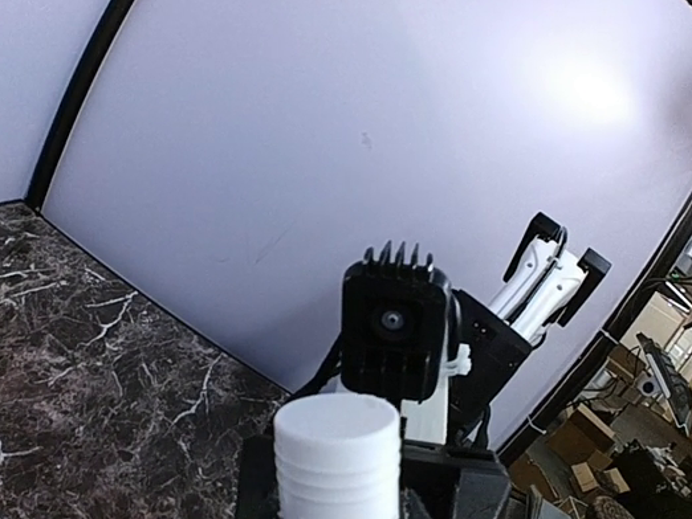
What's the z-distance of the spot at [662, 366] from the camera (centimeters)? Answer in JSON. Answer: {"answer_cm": 59.5}
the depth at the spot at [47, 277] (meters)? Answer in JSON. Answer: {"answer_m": 0.564}
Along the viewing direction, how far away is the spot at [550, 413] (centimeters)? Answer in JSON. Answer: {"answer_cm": 71.1}
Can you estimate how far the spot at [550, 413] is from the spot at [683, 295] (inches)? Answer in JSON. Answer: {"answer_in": 12.2}
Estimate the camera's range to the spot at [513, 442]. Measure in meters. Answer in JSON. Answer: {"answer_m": 0.737}
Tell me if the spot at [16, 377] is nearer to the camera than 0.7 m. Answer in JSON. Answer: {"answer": true}
